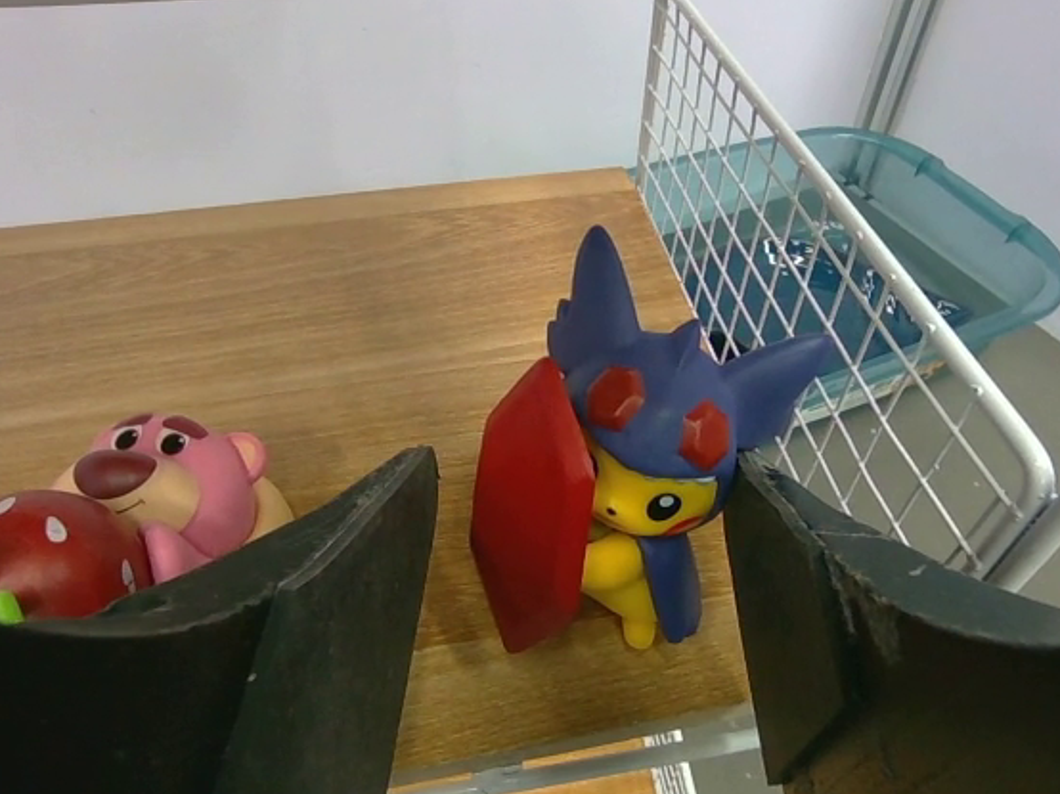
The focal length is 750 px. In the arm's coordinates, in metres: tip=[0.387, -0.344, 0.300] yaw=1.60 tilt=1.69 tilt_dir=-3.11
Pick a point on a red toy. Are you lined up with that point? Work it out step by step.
Red toy: pixel (60, 550)
Spot straight below the gripper: (575, 464)
Gap right in the picture ≈ -0.074 m
Gap up in the picture ≈ -0.038 m
Picture right, in the arm's axes = (cos(yaw), sin(yaw)) = (cos(1.60), sin(1.60)) = (-0.029, 1.000)
Picture up, in the arm's axes = (-sin(yaw), cos(yaw)) = (-1.000, -0.029)
Move = gap right × picture right + gap up × picture up = -0.074 × (-0.029, 1.000) + (-0.038) × (-1.000, -0.029) = (0.040, -0.073) m
New position = tip + move = (0.387, -0.344) + (0.040, -0.073) = (0.427, -0.417) m
Distance to move = √(0.040² + (-0.073)²) = 0.083 m
Lined up (within 0.02 m)? 0.083 ≥ 0.02, so no
